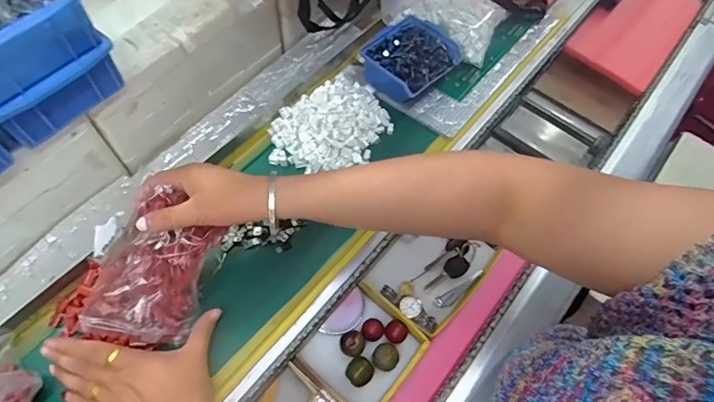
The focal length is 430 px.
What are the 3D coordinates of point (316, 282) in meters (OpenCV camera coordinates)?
(-0.043, 0.086, 0.454)

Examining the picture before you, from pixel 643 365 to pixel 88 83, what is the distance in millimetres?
508

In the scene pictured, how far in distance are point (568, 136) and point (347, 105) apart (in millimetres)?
379

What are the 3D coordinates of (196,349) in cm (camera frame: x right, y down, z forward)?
(-14.8, 13.6, 39.0)

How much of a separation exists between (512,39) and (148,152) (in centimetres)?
53.6

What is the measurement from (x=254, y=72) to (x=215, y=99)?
7.7cm

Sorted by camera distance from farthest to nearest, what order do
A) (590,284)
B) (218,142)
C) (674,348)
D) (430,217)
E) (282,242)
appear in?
(218,142)
(282,242)
(430,217)
(590,284)
(674,348)

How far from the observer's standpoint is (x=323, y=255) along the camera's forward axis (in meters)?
0.48

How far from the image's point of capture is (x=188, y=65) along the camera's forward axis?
534mm

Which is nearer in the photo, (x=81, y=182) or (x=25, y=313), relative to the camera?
(x=25, y=313)

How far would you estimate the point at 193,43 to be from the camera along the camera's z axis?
524 mm

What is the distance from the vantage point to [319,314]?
45.5 cm

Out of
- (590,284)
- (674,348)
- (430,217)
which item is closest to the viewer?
(674,348)

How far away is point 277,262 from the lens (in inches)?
18.54

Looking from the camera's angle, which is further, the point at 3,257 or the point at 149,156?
the point at 149,156

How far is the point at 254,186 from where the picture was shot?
375 mm

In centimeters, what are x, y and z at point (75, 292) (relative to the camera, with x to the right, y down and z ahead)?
(-27.8, 9.0, 41.7)

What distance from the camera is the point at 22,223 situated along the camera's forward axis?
47.4 centimetres

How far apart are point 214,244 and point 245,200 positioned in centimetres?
6.7

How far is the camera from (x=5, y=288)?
1.560 ft

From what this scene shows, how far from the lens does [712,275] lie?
223 mm

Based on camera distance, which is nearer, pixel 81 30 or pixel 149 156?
pixel 81 30

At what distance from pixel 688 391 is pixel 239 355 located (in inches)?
13.54
